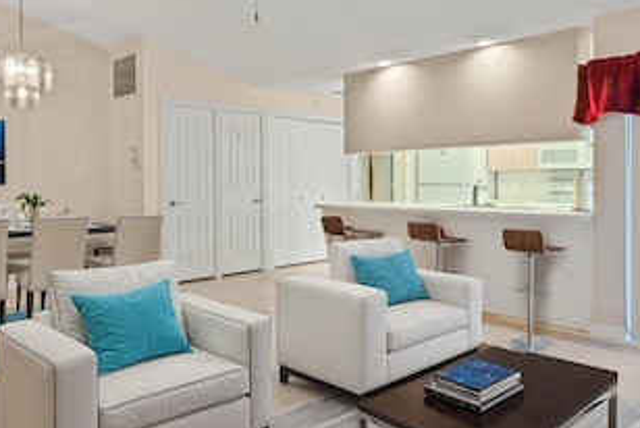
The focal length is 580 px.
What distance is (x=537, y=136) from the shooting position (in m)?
5.01

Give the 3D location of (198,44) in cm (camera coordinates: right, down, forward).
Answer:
(-136, -191, 646)

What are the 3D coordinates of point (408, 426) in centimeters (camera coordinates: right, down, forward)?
(33, 77, 212)

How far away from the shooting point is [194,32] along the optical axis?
614 cm

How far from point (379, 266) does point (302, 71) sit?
3600 millimetres

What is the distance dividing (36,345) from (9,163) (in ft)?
16.2

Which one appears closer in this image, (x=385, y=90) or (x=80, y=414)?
(x=80, y=414)

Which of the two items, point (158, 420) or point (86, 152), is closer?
point (158, 420)

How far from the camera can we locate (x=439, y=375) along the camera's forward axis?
7.97 feet

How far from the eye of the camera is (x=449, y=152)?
6663 millimetres

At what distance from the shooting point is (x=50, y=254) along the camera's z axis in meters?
4.70

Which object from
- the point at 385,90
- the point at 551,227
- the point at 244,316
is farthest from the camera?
the point at 385,90

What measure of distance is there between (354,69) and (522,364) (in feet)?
14.6

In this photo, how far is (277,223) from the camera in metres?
8.02

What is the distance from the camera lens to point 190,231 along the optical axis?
7.09 m

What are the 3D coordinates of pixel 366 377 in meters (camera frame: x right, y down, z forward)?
(0.26, 0.88, 3.16)

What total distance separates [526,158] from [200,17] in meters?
3.68

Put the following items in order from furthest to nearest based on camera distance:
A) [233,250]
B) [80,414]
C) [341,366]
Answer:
[233,250], [341,366], [80,414]

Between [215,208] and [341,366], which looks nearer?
[341,366]

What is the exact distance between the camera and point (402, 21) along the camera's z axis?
496 centimetres

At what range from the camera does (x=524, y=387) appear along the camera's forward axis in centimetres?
247

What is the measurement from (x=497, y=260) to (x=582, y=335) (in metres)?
0.95

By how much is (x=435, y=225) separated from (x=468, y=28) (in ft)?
5.81
